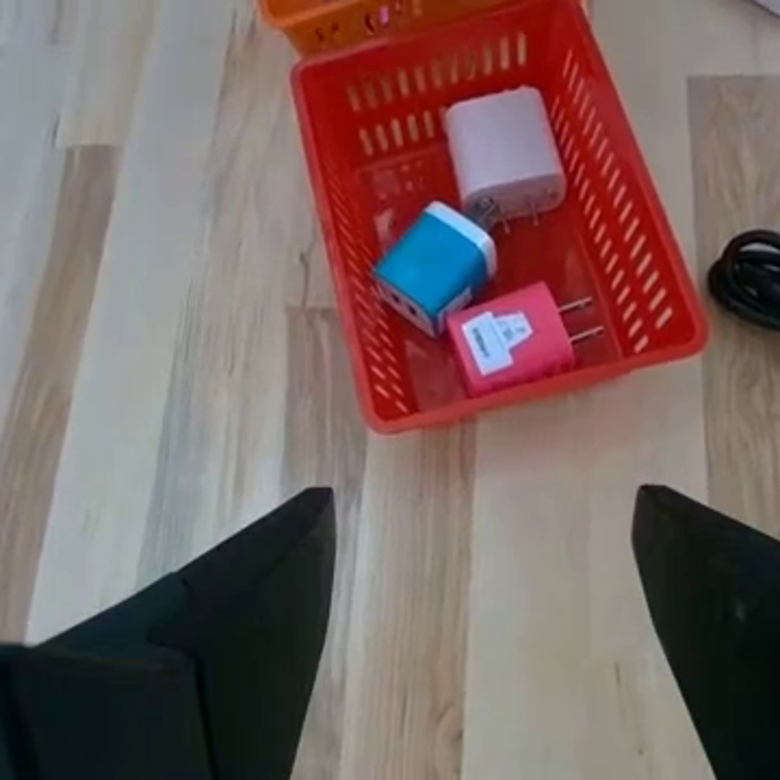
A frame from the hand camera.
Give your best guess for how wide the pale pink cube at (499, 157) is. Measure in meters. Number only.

0.043

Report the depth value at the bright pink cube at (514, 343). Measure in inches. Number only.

10.2

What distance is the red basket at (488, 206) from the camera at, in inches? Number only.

11.3

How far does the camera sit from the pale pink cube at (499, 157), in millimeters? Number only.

286

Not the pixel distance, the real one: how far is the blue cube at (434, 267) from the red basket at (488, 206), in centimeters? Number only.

3.9

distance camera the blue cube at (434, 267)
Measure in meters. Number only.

0.272

